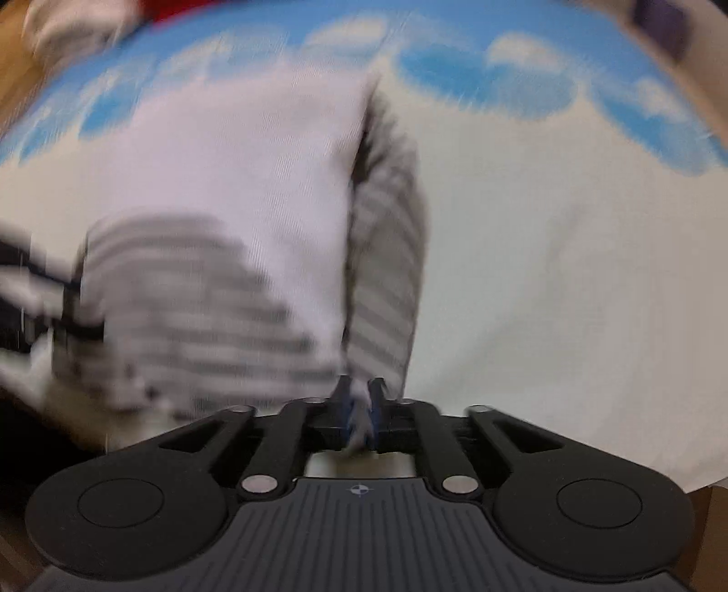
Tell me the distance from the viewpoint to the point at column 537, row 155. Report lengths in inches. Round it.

12 inches

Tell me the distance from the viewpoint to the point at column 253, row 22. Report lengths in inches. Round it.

20 inches

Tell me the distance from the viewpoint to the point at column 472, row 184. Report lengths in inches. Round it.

11 inches

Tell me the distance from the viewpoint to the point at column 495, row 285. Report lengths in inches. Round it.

10 inches

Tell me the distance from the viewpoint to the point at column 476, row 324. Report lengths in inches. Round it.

9 inches

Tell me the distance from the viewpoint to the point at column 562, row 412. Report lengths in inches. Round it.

8 inches

